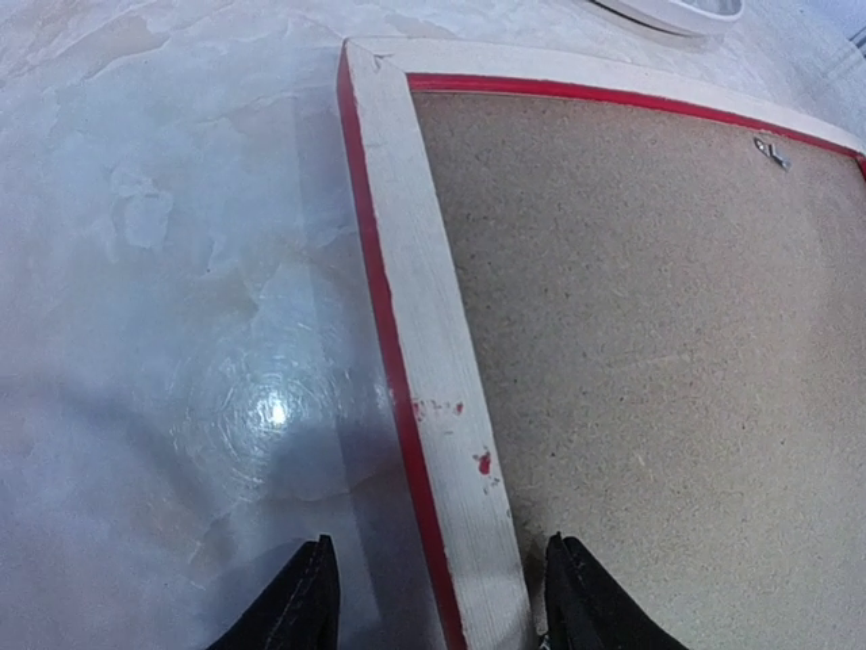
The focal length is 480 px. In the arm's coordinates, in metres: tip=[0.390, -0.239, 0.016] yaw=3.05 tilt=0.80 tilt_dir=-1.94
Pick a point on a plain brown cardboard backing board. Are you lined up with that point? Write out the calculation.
Plain brown cardboard backing board: at (663, 287)
Spot straight below the gripper: (439, 562)
Gap right in the picture ≈ 0.072 m
Gap up in the picture ≈ 0.070 m
Picture right, in the arm's axes = (cos(yaw), sin(yaw)) = (cos(3.05), sin(3.05)) = (-0.996, 0.091)
Picture up, in the arm's axes = (-sin(yaw), cos(yaw)) = (-0.091, -0.996)
Move = gap right · picture right + gap up · picture up = 0.072 · (-0.996, 0.091) + 0.070 · (-0.091, -0.996) = (-0.078, -0.063) m
Target = tip + move = (0.390, -0.239) + (-0.078, -0.063) = (0.312, -0.302) m
Length of the move = √((-0.078)² + (-0.063)²) = 0.100 m
Lined up (within 0.02 m)? 0.100 ≥ 0.02, so no
